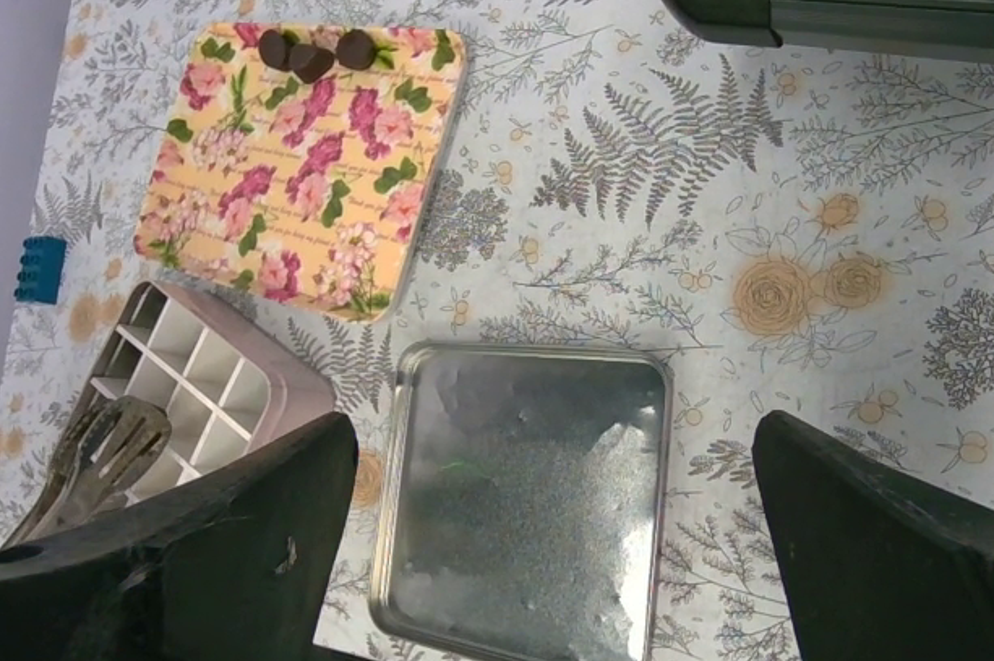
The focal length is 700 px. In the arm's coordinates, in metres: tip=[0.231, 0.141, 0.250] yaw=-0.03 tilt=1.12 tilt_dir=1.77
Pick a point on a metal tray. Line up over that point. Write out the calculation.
Metal tray: at (519, 512)
Going straight down, the gripper lands at: (764, 457)
Gap right in the image ≈ -0.144 m
Gap up in the image ≈ -0.030 m
Image right, in the arm's axes = (cos(yaw), sin(yaw)) = (cos(-0.03), sin(-0.03)) = (1.000, -0.030)
Image up, in the arm's axes = (-sin(yaw), cos(yaw)) = (0.030, 1.000)
Move = gap right × image right + gap up × image up = -0.144 × (1.000, -0.030) + (-0.030) × (0.030, 1.000) = (-0.145, -0.026) m
Target = tip + move = (0.231, 0.141) + (-0.145, -0.026) = (0.086, 0.115) m
Distance to move = √((-0.145)² + (-0.026)²) = 0.147 m
Lined up before moving (within 0.02 m)? 0.147 ≥ 0.02, so no
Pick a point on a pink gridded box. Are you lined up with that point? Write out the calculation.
Pink gridded box: at (190, 358)
Going straight down, the gripper lands at: (764, 457)
Gap right in the image ≈ -0.376 m
Gap up in the image ≈ 0.073 m
Image right, in the arm's axes = (cos(yaw), sin(yaw)) = (cos(-0.03), sin(-0.03)) = (1.000, -0.030)
Image up, in the arm's axes = (-sin(yaw), cos(yaw)) = (0.030, 1.000)
Move = gap right × image right + gap up × image up = -0.376 × (1.000, -0.030) + 0.073 × (0.030, 1.000) = (-0.374, 0.084) m
Target = tip + move = (0.231, 0.141) + (-0.374, 0.084) = (-0.143, 0.225) m
Distance to move = √((-0.374)² + 0.084²) = 0.383 m
Lined up (within 0.02 m)? 0.383 ≥ 0.02, so no
